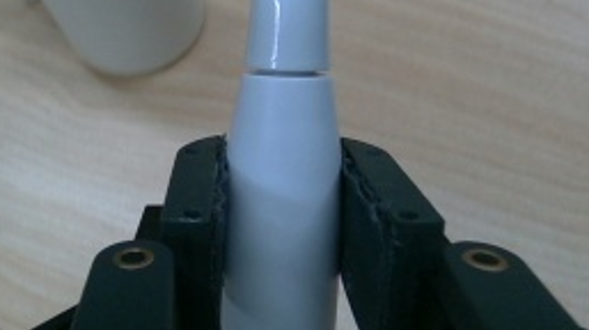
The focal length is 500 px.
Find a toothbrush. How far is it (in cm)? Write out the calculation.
Pixel: (285, 138)
Edge pixels: (228, 144), (337, 149)
Span in the image = √((337 − 228)² + (149 − 144)²) = 109 px
Real span ≈ 2.0 cm
Distance = focal length × real span ÷ span in the image = 500 × 2.0 ÷ 109 = 9.2 cm
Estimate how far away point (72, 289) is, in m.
0.203
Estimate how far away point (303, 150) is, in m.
0.087
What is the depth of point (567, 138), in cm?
21.2
